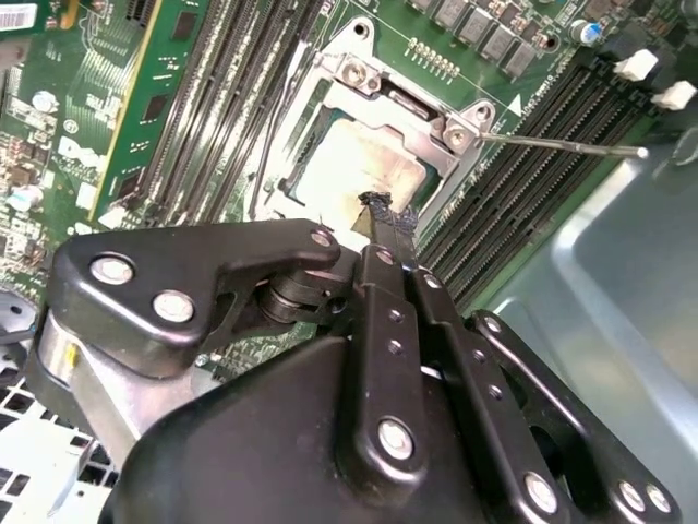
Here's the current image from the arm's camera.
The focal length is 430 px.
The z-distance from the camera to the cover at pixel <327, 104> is 16 cm.
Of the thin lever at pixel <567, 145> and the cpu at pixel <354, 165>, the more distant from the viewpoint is the cpu.
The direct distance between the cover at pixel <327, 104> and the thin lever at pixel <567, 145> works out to 8 cm.
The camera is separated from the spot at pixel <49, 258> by 20 cm.
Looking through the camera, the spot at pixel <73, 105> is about 17 cm away.
